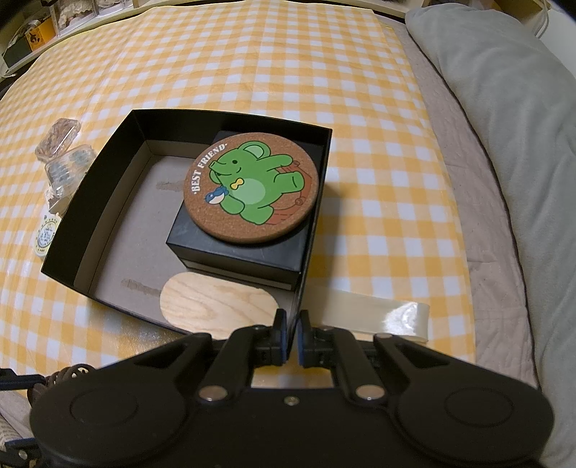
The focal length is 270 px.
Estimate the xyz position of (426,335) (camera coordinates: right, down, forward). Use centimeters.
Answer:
(11.3, 7.3, 20.0)

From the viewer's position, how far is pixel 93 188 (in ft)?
0.595

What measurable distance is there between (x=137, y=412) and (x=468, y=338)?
265mm

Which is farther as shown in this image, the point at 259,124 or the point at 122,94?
the point at 122,94

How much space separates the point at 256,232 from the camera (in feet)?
0.547

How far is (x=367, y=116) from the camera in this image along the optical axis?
290 millimetres

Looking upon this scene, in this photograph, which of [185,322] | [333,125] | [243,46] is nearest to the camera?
[185,322]

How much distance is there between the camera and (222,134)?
0.212m

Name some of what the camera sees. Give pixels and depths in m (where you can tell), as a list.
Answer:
- box wall [104, 202]: 0.201 m
- cork coaster [252, 187]: 0.180 m
- grey pillow [504, 107]
- clear tape strip [378, 316]
- smaller black box [234, 252]: 0.170 m
- yellow checked cloth [288, 53]: 0.324 m

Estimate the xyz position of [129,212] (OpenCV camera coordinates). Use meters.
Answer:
(-0.165, -0.038, 0.231)

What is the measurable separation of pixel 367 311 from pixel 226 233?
12.6cm

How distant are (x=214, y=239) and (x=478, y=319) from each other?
0.257m

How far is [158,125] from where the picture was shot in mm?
219

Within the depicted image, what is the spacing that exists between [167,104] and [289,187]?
24.0 cm

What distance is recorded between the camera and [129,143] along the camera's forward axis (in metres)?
0.214

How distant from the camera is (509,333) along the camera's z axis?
0.211m

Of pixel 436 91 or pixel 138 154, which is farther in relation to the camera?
pixel 436 91

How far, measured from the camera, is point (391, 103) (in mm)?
308
